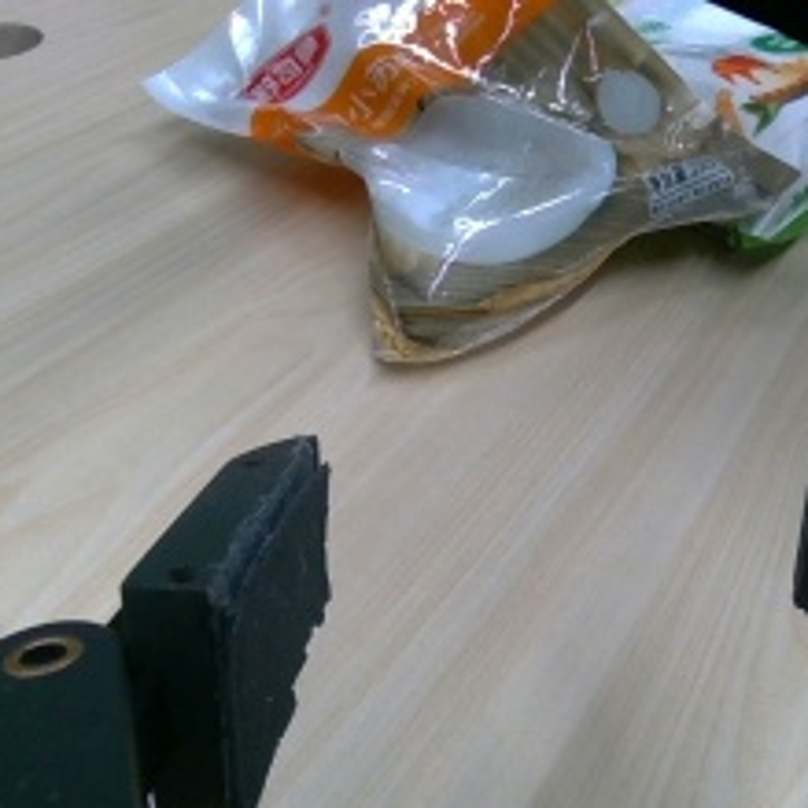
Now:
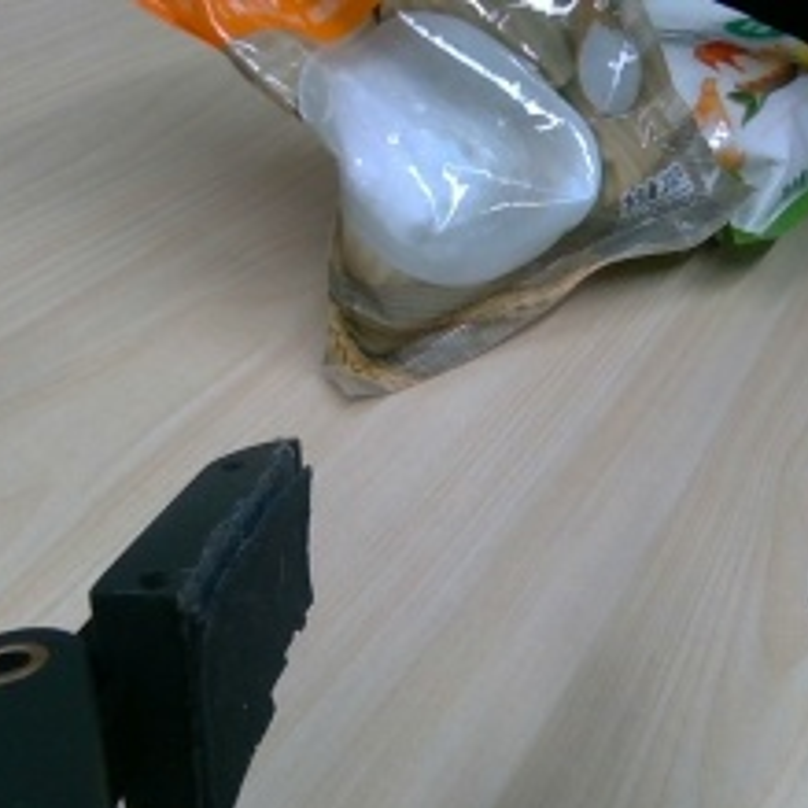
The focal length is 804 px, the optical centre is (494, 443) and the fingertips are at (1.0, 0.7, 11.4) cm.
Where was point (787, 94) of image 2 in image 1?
[802, 105]
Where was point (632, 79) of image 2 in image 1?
[652, 107]
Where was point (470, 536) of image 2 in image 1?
[512, 530]
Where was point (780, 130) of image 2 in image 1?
[792, 141]
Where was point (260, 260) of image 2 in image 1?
[302, 276]
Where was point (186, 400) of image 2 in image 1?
[240, 408]
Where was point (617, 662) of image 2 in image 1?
[655, 648]
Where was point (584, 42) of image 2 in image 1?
[601, 86]
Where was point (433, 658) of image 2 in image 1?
[480, 646]
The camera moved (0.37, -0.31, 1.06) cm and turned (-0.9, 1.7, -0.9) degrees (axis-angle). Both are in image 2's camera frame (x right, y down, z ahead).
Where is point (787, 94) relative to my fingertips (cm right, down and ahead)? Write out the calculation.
In image 1: (802, 105)
Lens distortion: small
With the camera's turn undone = (802, 105) rotated by (0.9, -1.7, 0.9) degrees = (782, 99)
Disparity in x = 782 - 787 = -5 px, too small to triangulate
Depth: about 27.3 cm
Right of the camera: about 10.0 cm
Down from the camera: about -12.0 cm
From the fingertips = (right, down, depth) - fingertips = (10.0, -12.0, 27.3) - (1.0, 0.7, 11.4) = (9.0, -12.7, 15.9) cm
Would the fingertips close on that exact spot? no
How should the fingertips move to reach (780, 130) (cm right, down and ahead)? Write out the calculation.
In image 1: (792, 141)
Lens distortion: small
With the camera's turn undone = (792, 141) rotated by (0.9, -1.7, 0.9) degrees = (772, 134)
Disparity in x = 772 - 780 = -8 px, too small to triangulate
Depth: about 26.5 cm
Right of the camera = (x - centre x) * depth / focal length = (780 - 494) * 26.5 / 804 = 9.4 cm
Down from the camera = (y - centre y) * depth / focal length = (130 - 443) * 26.5 / 804 = -10.3 cm
From the fingertips = (right, down, depth) - fingertips = (9.4, -10.3, 26.5) - (1.0, 0.7, 11.4) = (8.4, -11.0, 15.1) cm
Would the fingertips close on that exact spot? no
